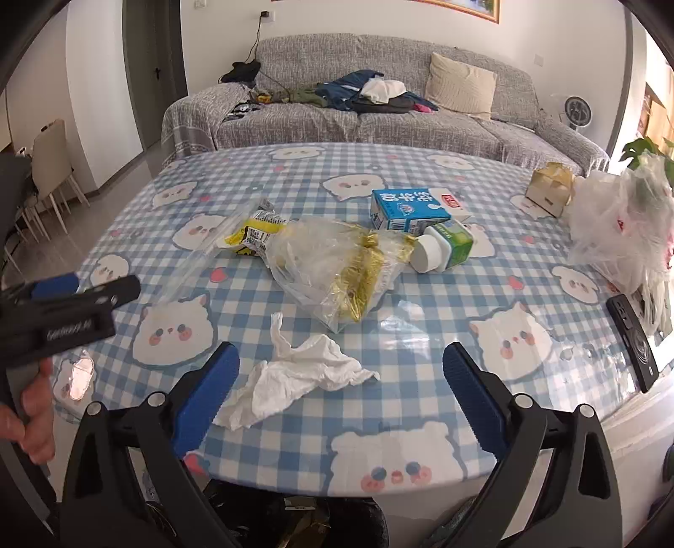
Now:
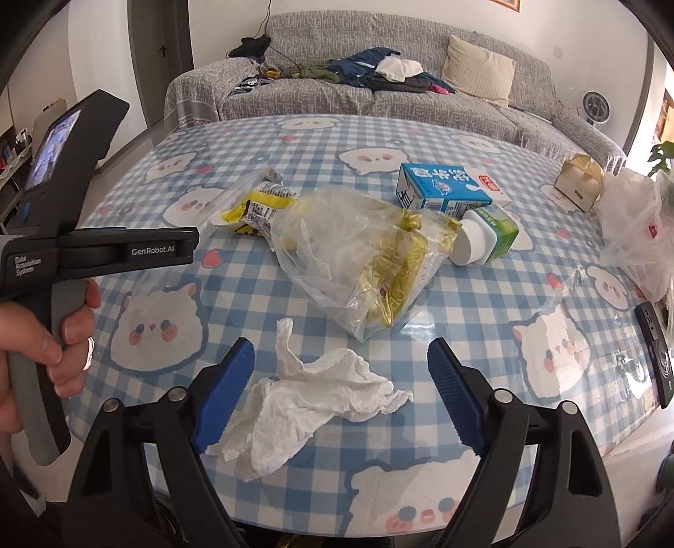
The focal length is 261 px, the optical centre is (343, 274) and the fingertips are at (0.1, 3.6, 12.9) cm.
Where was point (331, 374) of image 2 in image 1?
[311, 353]
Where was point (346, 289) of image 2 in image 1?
[322, 293]
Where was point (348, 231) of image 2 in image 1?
[322, 250]
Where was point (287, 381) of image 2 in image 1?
[279, 361]
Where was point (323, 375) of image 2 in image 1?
[305, 355]
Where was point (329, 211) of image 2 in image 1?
[308, 235]
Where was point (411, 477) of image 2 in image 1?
[381, 442]
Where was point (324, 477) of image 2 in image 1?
[309, 441]
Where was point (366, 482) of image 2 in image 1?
[344, 445]
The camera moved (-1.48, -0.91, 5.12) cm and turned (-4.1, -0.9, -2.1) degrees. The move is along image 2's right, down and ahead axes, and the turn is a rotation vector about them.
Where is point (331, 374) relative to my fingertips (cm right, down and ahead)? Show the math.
Same point in image 1: (311, 353)
Lens distortion: small
Without the rotation = (311, 353) rotated by (4.1, 0.9, 2.1) degrees = (313, 332)
Disparity in y = 332 - 374 = -42 px
Pixels from centre = 332 - 274 = 58 px
Depth = (focal length · move down - pixels from centre · move ahead) / disparity = (261 · (-0.91) - 58 · 5.12) / (-42) = (-237.51 - 296.96) / (-42) = -534.47 / (-42) = 12.7 cm
Right of the camera ≈ -0.6 cm
Down from the camera ≈ 5.1 cm
Offset = (right, down, depth) - fingertips = (-0.6, 5.1, 12.7) - (0.1, 3.6, 12.9) = (-0.7, 1.5, -0.2) cm
Between the fingers? maybe
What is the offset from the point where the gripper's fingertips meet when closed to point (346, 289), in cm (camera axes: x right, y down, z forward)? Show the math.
Same point in image 1: (322, 293)
Lens distortion: small
Without the rotation = (322, 293) rotated by (4.1, 0.9, 2.1) degrees = (326, 274)
Disparity in x = 326 - 346 = -20 px
Pixels from centre = 326 - 343 = -17 px
Depth = (focal length · move right - pixels from centre · move ahead) / disparity = (261 · (-1.48) - (-17) · 5.12) / (-20) = (-386.28 - (-87.04)) / (-20) = -299.24 / (-20) = 15.0 cm
Right of the camera = (x - centre x) · depth / focal length = (346 - 343) · 15.0 / 261 = 0.2 cm
Down from the camera = (y - centre y) · depth / focal length = (289 - 274) · 15.0 / 261 = 0.9 cm
Offset = (right, down, depth) - fingertips = (0.2, 0.9, 15.0) - (0.1, 3.6, 12.9) = (0.1, -2.7, 2.1) cm
Between the fingers? no
